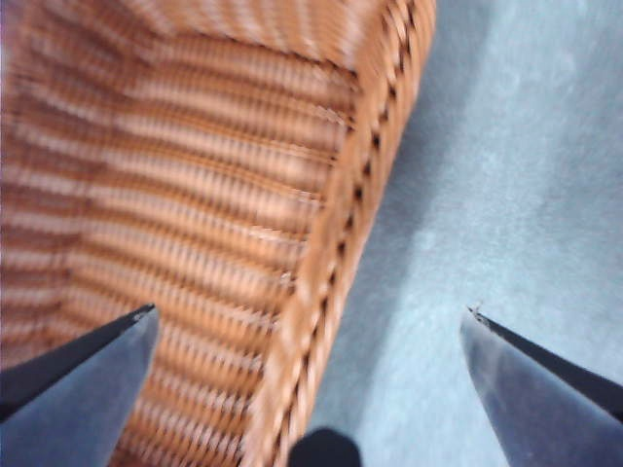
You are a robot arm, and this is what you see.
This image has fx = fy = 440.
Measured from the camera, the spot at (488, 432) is 8.1 inches away.
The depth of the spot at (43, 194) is 8.5 inches.
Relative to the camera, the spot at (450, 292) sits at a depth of 8.3 inches.
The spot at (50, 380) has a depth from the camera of 3.3 inches.
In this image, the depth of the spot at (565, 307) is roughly 7.8 inches.
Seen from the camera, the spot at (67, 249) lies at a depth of 9.4 inches.
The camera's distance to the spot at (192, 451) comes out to 9.0 inches.
